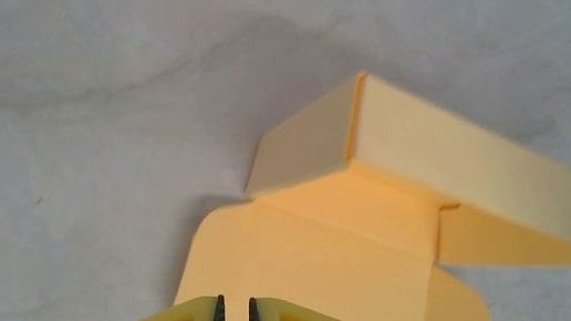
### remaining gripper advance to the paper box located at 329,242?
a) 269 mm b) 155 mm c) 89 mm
b

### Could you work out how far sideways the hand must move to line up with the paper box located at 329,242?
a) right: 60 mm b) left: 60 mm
a

